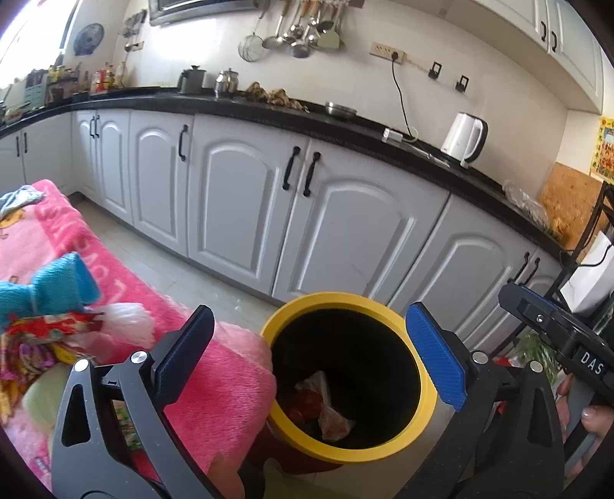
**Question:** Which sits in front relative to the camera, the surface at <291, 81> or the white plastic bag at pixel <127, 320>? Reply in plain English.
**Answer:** The white plastic bag at pixel <127, 320> is nearer.

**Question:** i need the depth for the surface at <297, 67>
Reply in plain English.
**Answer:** It's roughly 0.93 m from the lens.

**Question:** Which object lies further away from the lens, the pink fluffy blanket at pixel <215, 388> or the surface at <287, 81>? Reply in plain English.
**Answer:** The surface at <287, 81> lies farther out.

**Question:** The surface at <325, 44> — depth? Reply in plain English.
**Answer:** Roughly 0.77 m.

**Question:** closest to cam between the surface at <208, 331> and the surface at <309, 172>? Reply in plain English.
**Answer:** The surface at <208, 331>, I think.

